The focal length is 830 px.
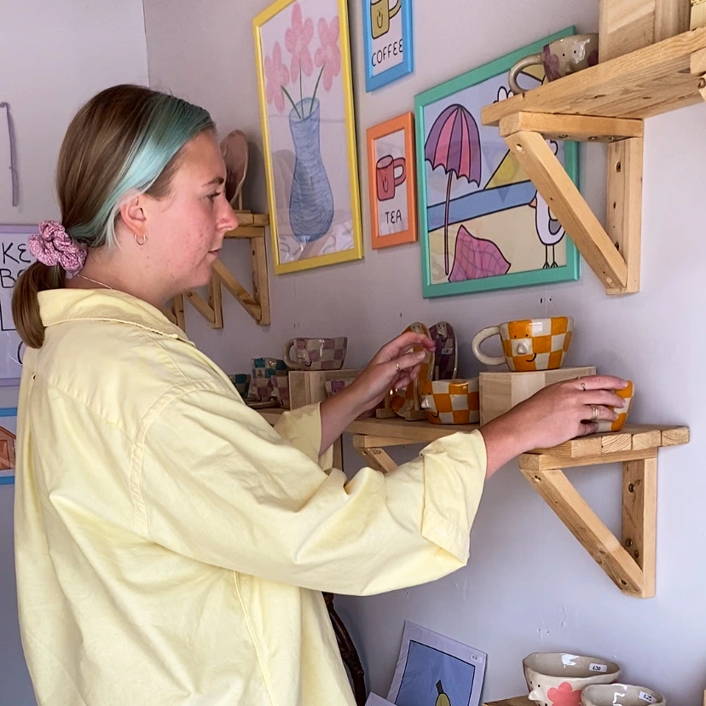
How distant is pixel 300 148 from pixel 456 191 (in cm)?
49

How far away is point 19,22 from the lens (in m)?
2.05

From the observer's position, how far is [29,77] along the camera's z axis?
6.79ft

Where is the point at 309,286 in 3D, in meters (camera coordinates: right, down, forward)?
(-0.08, -0.13, 1.59)

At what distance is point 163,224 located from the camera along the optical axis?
89 cm

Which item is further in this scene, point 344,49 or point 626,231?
point 344,49

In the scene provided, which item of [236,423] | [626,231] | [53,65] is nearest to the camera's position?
[236,423]

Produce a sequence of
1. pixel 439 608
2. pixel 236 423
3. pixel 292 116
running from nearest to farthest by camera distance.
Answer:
pixel 236 423
pixel 439 608
pixel 292 116

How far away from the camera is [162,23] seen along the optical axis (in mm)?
2115

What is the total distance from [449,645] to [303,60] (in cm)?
105

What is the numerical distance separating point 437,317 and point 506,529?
0.32m

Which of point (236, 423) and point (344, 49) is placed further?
point (344, 49)

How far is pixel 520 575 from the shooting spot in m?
1.13

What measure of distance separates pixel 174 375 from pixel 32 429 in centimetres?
23

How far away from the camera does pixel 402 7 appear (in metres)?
1.24

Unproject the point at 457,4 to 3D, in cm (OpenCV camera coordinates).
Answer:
(15, -49, 116)

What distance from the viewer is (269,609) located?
2.81 ft

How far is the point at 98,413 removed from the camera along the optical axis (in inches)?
31.2

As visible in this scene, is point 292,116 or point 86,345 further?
point 292,116

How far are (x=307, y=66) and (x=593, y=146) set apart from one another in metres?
0.72

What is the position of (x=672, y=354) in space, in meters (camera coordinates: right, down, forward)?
(0.35, 0.00, 0.90)

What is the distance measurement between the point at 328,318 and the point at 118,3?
4.01 ft

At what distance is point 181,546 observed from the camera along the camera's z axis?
2.60 feet
